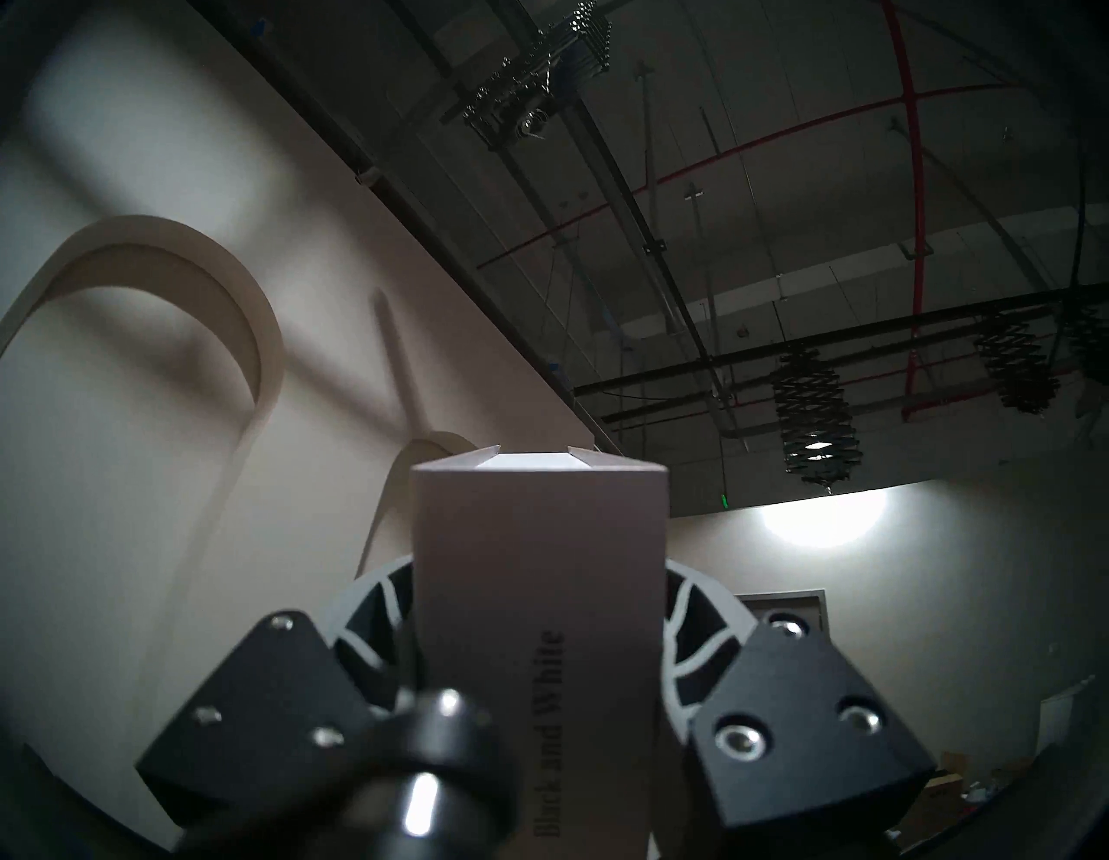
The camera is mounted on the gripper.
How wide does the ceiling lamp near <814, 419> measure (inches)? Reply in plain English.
The real width of the ceiling lamp near <814, 419> is roughly 12.2in.
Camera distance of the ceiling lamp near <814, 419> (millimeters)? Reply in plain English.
Measured from the camera, the ceiling lamp near <814, 419> is 1841mm away.
